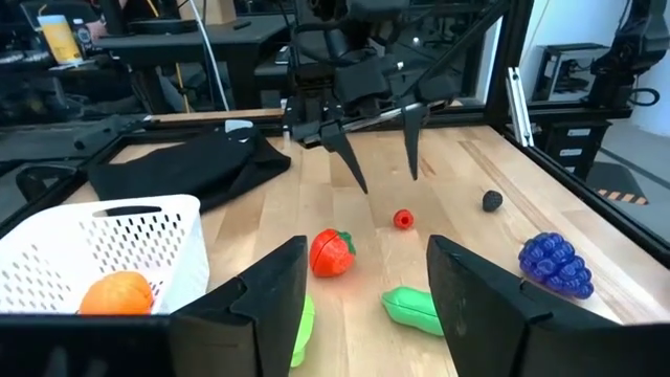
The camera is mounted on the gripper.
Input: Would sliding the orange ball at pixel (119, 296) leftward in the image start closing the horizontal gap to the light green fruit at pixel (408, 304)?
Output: no
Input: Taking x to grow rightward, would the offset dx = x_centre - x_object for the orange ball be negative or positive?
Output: positive
